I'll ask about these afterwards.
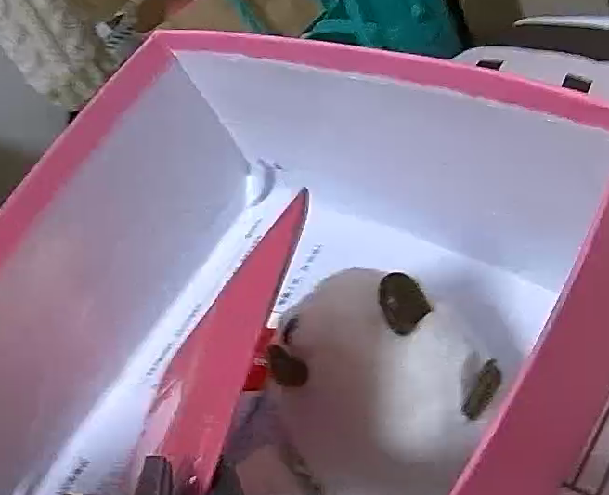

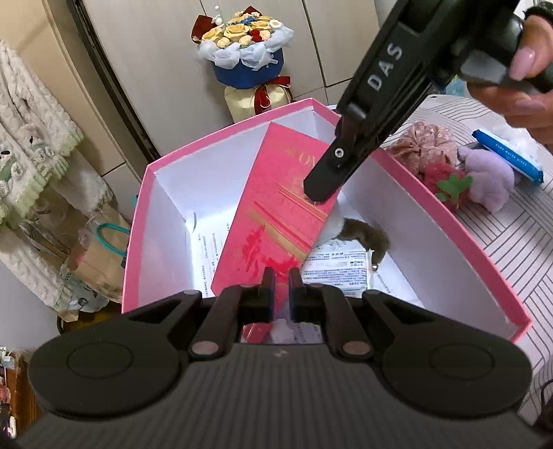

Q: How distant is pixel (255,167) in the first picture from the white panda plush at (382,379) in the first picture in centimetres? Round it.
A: 17
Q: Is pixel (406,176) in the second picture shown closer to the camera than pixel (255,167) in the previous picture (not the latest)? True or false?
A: true
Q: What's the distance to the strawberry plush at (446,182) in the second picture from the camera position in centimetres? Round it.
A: 24
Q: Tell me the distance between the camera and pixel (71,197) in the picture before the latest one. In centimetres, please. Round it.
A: 28
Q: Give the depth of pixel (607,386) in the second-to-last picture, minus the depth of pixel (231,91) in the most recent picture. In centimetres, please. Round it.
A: -48
